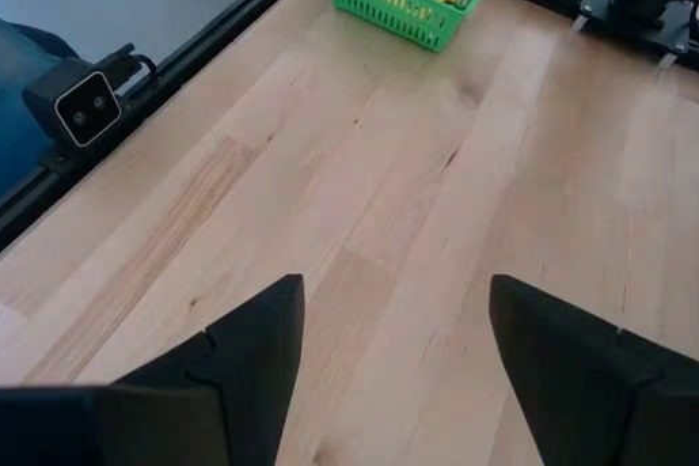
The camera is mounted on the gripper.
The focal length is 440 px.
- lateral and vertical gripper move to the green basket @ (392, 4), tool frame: 0.7 inches right and 4.0 inches up
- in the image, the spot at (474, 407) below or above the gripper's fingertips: below
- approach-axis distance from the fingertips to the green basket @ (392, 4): 14.9 inches
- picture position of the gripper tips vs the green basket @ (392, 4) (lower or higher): lower
